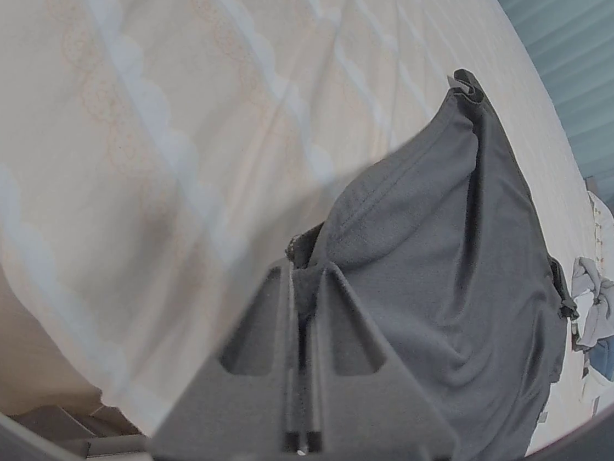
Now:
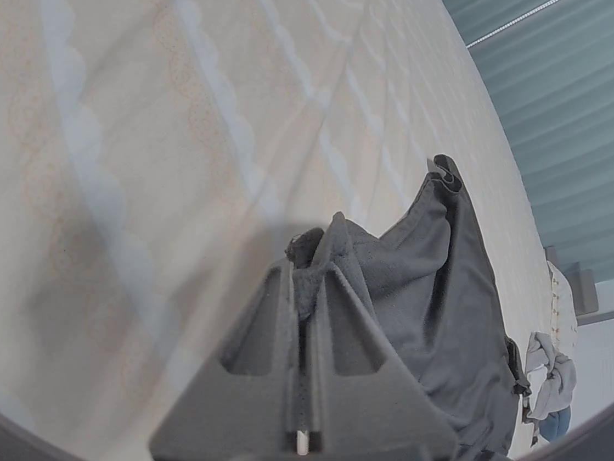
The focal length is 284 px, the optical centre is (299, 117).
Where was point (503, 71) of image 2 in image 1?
[523, 0]
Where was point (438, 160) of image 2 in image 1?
[458, 75]
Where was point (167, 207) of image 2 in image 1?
[205, 108]
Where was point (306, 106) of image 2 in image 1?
[318, 25]
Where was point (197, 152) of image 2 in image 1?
[225, 63]
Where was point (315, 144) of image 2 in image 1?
[331, 56]
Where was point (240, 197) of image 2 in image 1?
[268, 99]
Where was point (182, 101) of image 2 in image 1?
[207, 24]
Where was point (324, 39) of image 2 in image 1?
out of view
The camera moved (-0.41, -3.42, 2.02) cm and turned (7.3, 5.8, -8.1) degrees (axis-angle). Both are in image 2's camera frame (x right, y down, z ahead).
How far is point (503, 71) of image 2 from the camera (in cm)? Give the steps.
Match in image 1: (523, 0)
Lens distortion: too large to triangulate
Estimated depth ≈ 128.2 cm
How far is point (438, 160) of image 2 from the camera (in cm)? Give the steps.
Match in image 1: (458, 75)
Lens distortion: too large to triangulate
Estimated depth ≈ 32.9 cm
